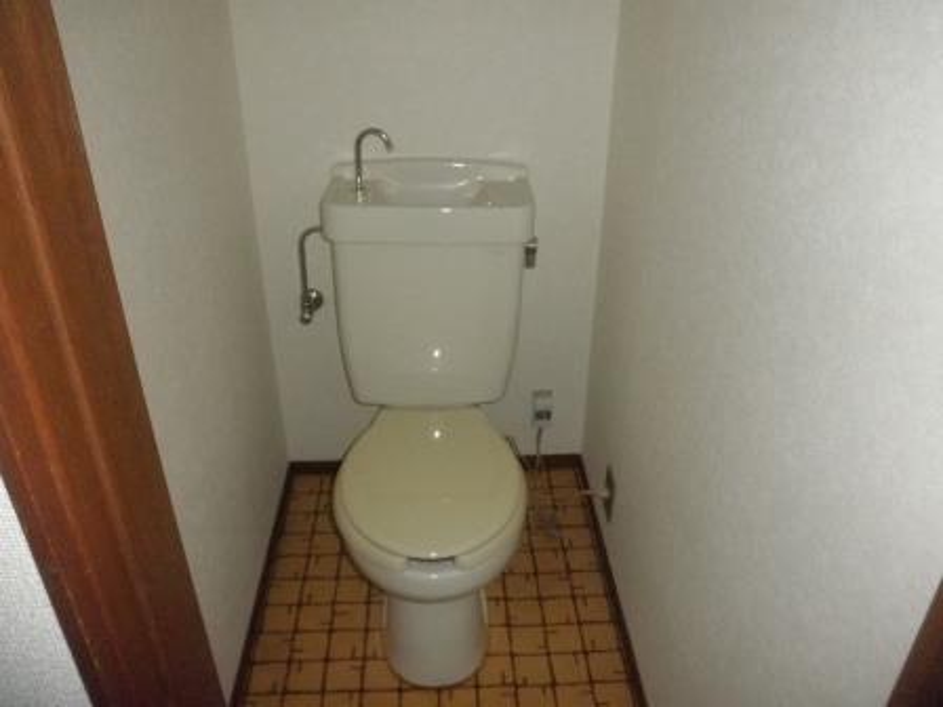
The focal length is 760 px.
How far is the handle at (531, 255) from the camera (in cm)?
169.3
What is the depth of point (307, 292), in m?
1.760
